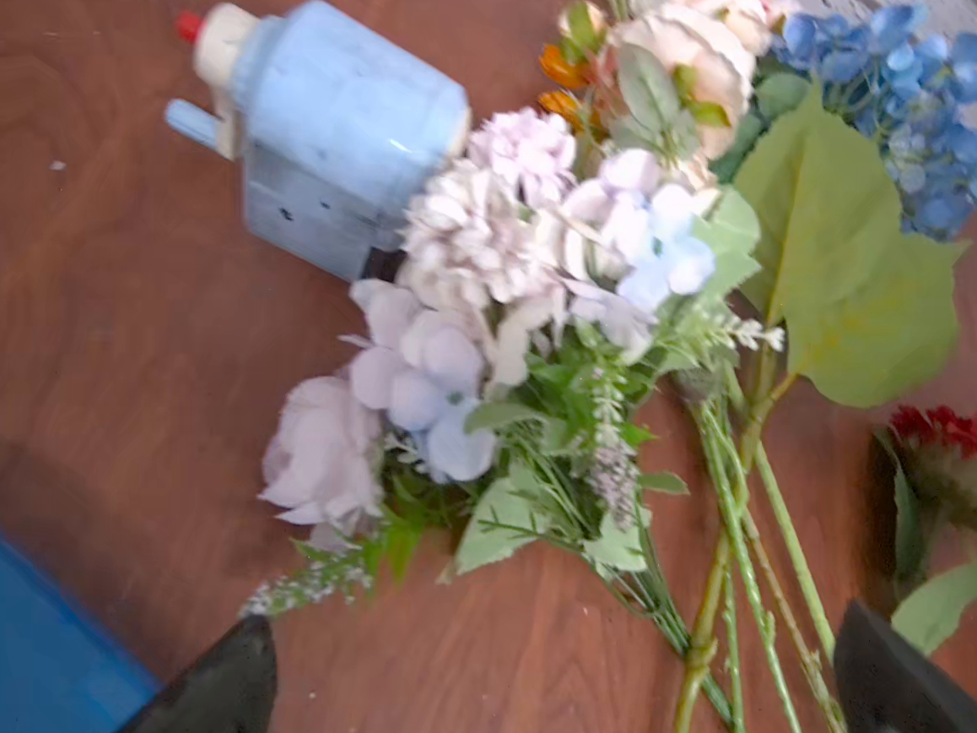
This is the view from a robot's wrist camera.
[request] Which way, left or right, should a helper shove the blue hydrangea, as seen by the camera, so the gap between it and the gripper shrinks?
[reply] left
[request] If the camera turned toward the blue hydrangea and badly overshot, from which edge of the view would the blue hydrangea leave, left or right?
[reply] left
